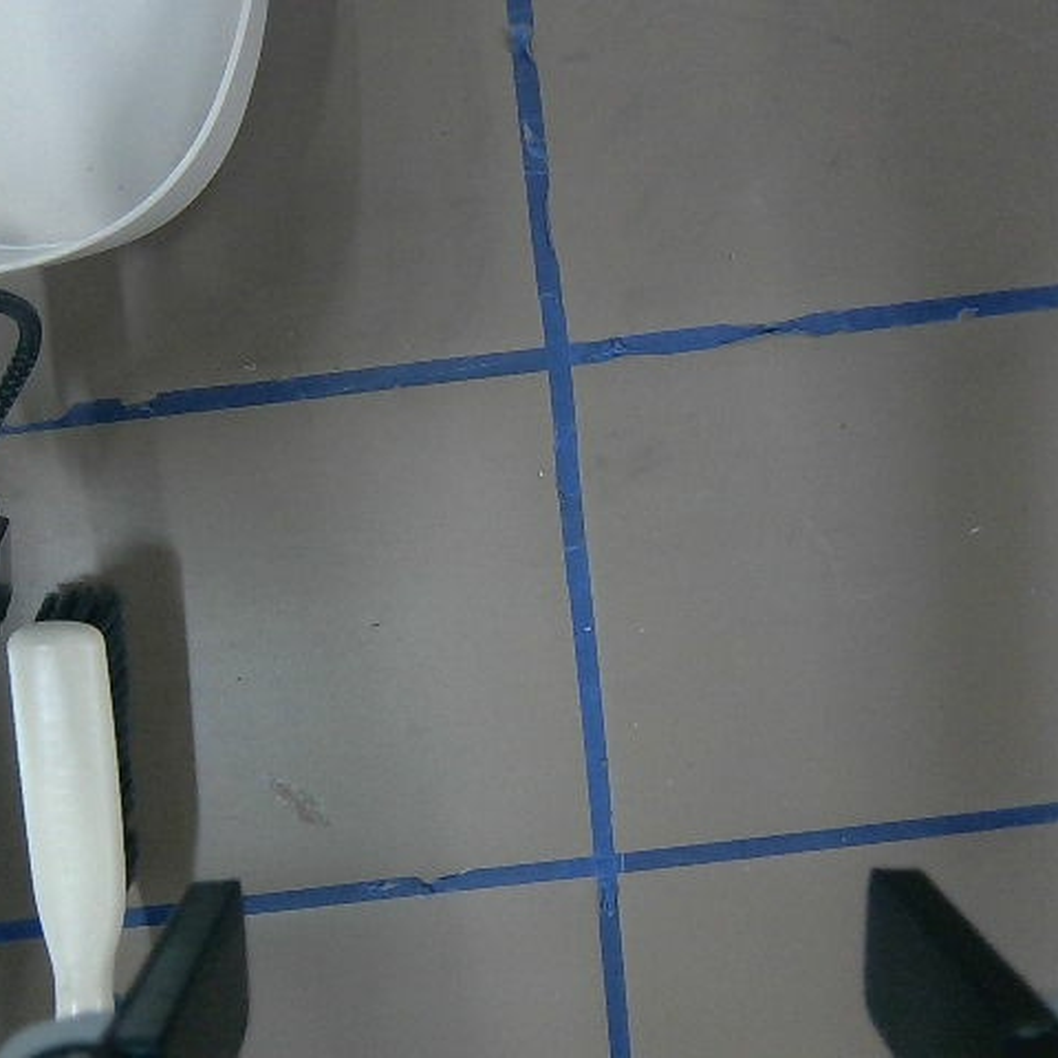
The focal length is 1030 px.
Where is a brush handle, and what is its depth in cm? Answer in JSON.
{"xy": [62, 715], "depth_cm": 40.9}
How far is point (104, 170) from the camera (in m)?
0.427
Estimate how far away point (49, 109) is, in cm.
42.2
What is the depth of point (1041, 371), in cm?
44.6
